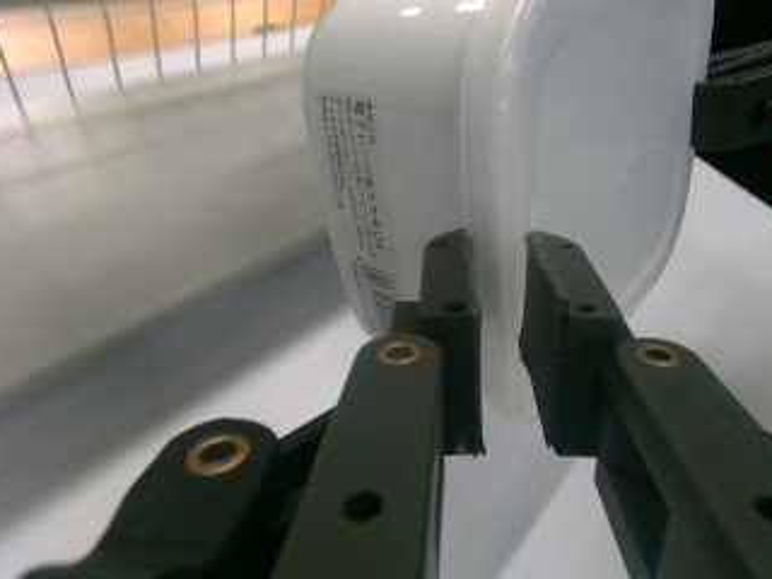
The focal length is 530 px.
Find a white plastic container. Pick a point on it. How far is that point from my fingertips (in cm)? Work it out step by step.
Where the fingertips would meet: at (510, 299), depth ≈ 11.2 cm
White plastic container: at (495, 107), depth ≈ 10.4 cm
Forward = object depth − fingertip depth = 10.4 − 11.2 = -0.8 cm
Right of the fingertips ≈ -0.3 cm
Down from the fingertips ≈ -3.8 cm
Total distance = √(forward² + right² + down²) = √((-0.8)² + (-0.3)² + (-3.8)²) = 3.9 cm
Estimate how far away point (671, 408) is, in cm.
6.5
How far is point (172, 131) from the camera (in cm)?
30.1
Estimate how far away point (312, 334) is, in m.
0.267
